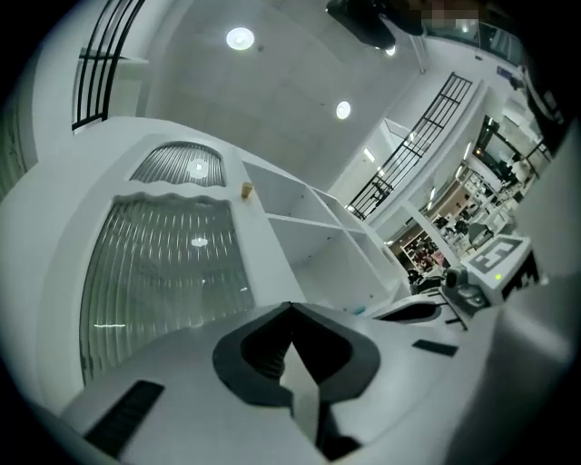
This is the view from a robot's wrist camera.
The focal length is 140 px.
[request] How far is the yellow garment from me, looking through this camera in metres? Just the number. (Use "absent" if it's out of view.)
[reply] absent
